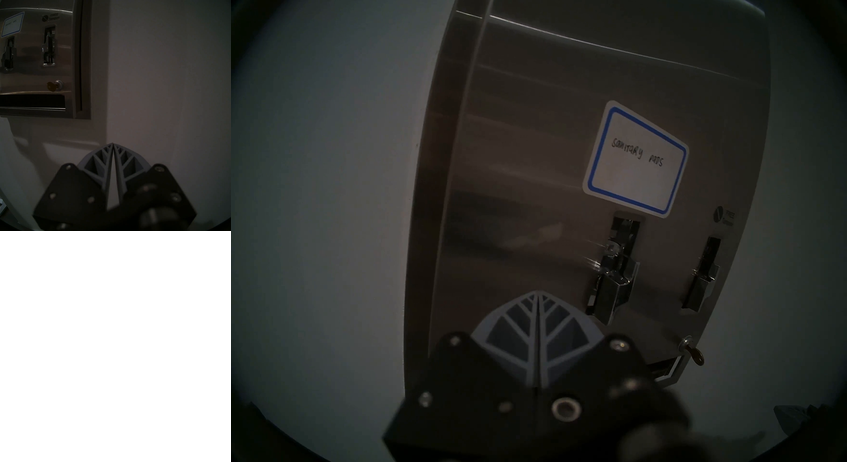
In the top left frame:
### Range to the dispenser at (87,64)? In centimetres, please. No need to be exact. Write numbers in words.
twenty-seven centimetres

### Which is further off, the spot at (43,50) or the spot at (147,67)?
the spot at (147,67)

### How far back from the lens is the spot at (126,25)? In centimetres, please. No need to be exact. Write numbers in words.
twenty-five centimetres

### I want to know how far the spot at (172,183) is from the camera. In centimetres, please. No need to be exact. Write numbers in words.
six centimetres

### Between the spot at (196,89) and the spot at (64,13), which is nearer the lens?
the spot at (64,13)

### How much distance separates the camera from the spot at (95,94)? In centimetres, please. No need to be exact. Write numbers in words.
thirty centimetres

